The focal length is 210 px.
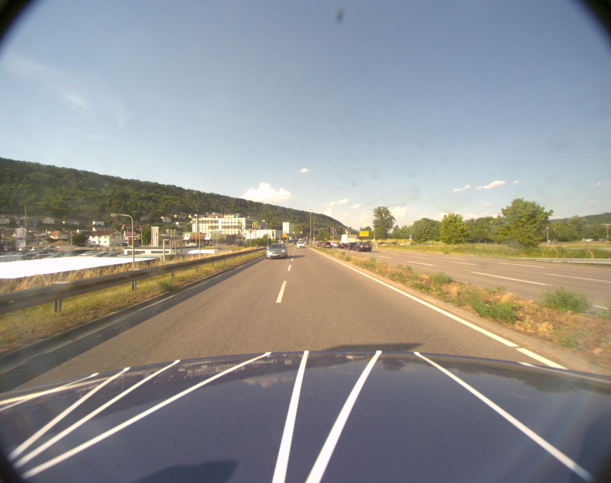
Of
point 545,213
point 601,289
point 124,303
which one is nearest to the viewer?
point 124,303

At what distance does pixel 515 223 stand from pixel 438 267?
104ft

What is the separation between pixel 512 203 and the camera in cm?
3400

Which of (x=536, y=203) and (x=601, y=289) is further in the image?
(x=536, y=203)

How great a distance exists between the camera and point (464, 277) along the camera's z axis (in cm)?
928

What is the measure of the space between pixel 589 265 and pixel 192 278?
24.5 metres

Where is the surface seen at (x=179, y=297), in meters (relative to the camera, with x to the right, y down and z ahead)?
(-4.09, 1.71, 6.92)

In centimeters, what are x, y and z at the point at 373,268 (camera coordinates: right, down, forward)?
(326, 118, 1045)

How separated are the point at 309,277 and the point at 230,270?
5.32 metres

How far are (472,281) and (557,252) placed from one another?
20131 mm

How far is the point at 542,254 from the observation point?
68.1 ft

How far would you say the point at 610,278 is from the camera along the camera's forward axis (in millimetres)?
9777

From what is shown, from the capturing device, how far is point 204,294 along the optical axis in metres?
7.17

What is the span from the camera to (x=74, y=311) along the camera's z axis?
4.86m

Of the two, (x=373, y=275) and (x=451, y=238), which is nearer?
(x=373, y=275)

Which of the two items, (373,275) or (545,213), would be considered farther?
(545,213)

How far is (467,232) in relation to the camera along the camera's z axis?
4630 centimetres

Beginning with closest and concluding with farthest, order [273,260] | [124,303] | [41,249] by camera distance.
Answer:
1. [124,303]
2. [273,260]
3. [41,249]

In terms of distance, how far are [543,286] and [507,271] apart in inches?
200

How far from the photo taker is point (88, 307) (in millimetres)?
5142

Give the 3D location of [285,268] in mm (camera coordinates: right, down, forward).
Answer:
(-1278, 1520, 13130)

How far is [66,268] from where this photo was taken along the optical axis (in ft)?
44.8

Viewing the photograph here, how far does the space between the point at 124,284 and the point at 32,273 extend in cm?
1162
